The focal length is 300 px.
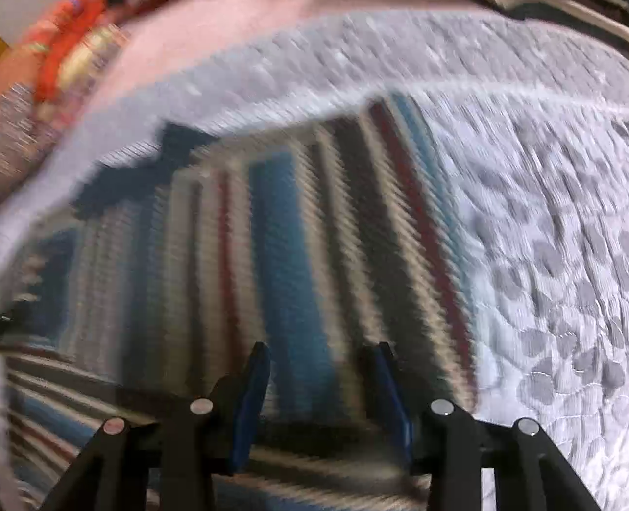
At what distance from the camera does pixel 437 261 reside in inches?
4.77

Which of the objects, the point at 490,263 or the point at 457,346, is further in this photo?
the point at 490,263

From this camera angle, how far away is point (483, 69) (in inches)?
7.85

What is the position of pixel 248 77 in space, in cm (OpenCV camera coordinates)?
(-6.8, -18.5, 26.9)

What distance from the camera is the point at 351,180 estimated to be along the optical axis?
0.153 meters

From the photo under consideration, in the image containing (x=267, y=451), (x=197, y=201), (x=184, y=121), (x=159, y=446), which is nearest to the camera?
(x=159, y=446)

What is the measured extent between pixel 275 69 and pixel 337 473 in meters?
0.330

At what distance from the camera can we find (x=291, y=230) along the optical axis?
0.533 ft

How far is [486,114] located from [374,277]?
16.4 centimetres

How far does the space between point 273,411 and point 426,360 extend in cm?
8.0

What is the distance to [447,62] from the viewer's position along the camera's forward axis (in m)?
0.210

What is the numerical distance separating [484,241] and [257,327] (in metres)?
0.134

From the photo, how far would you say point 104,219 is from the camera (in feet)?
0.738

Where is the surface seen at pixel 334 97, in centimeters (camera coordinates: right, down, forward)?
(1.5, -12.9, 22.3)

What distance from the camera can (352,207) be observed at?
0.148 m

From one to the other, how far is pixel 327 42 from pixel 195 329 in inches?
11.47

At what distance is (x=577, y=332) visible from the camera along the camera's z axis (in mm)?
118

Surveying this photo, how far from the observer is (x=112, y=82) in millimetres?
413

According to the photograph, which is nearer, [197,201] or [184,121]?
[197,201]

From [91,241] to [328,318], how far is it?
219 mm

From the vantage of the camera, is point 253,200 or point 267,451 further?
point 253,200

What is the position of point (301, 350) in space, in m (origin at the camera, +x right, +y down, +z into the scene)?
(-0.006, 0.045, 0.138)

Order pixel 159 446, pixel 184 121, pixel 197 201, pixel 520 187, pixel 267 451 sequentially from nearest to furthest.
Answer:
pixel 159 446 → pixel 267 451 → pixel 520 187 → pixel 197 201 → pixel 184 121
